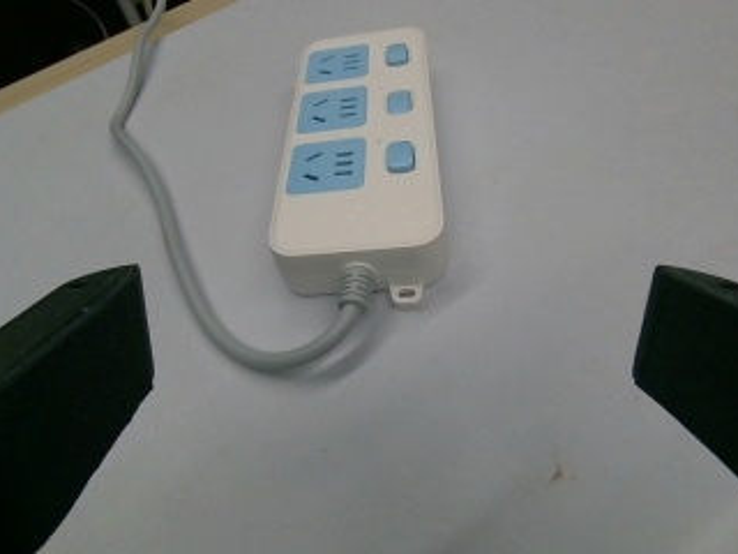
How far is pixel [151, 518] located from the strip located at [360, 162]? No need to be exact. ~159 mm.
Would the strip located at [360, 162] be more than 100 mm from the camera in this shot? Yes.
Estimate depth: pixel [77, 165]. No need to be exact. ~303 mm.
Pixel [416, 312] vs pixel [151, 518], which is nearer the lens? Pixel [151, 518].
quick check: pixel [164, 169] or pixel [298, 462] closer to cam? Pixel [298, 462].
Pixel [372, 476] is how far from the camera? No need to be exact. ~167 mm.
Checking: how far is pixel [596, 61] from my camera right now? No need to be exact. ~286 mm.
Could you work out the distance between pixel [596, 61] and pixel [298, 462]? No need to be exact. ~267 mm.
